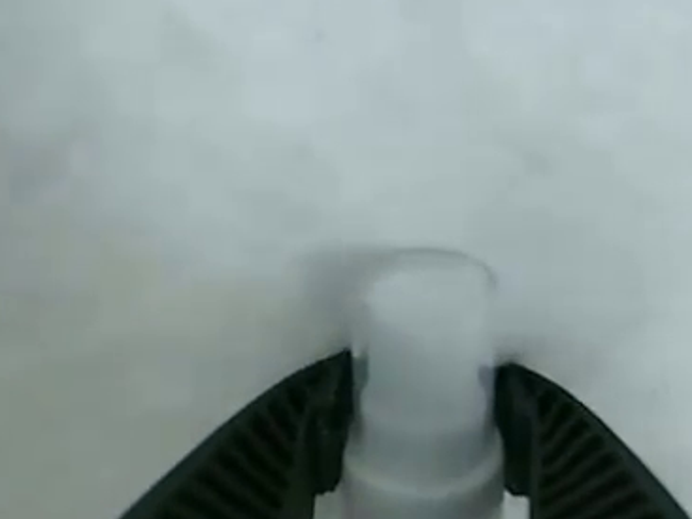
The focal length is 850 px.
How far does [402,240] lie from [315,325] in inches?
0.88

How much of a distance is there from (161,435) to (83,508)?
2.5 centimetres

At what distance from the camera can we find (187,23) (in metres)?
0.12

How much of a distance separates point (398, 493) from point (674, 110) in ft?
0.23

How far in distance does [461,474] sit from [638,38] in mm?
70

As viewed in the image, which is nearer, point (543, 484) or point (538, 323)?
point (543, 484)

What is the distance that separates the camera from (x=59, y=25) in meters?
0.12

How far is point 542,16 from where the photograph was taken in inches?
4.62

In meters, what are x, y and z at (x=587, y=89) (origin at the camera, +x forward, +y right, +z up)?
(0.122, 0.035, 0.025)

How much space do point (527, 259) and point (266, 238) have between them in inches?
1.66

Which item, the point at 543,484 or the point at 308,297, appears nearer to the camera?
the point at 543,484

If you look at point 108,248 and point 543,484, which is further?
point 108,248

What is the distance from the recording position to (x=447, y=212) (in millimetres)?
133

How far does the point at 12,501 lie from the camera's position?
0.17 meters

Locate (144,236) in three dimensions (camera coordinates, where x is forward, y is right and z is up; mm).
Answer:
(140, -32, 3)

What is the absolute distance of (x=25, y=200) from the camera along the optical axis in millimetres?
140

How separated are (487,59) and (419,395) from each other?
0.05 metres

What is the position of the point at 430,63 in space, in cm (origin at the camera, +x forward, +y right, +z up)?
(12.2, 1.2, 2.8)

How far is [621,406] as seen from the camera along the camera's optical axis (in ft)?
0.49

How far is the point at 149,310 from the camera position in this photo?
0.484 ft

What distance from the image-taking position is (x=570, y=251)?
0.14 meters
